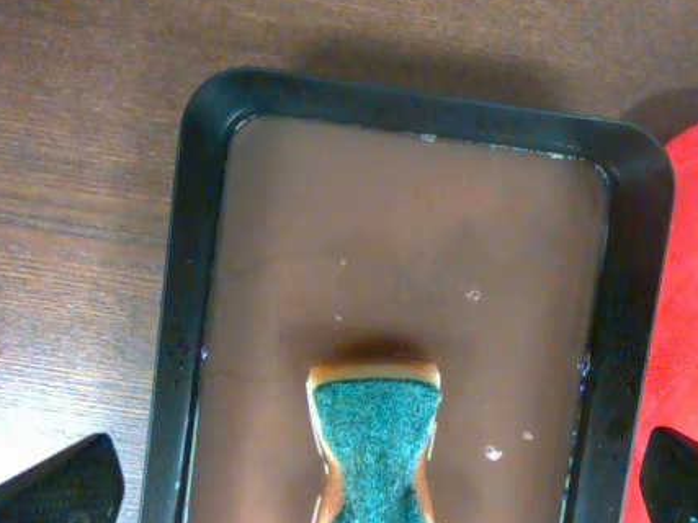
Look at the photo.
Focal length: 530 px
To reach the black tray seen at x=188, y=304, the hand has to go left.
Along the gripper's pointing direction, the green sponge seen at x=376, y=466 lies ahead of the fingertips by 3.3 in.
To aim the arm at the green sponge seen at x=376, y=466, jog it 0.1 in to the left and 3.5 in down.
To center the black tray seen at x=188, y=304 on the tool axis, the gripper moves 3.1 in to the left and 1.3 in down.
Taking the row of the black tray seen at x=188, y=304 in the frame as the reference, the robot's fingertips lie below it.
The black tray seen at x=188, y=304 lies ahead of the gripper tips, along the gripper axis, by 4.6 in.
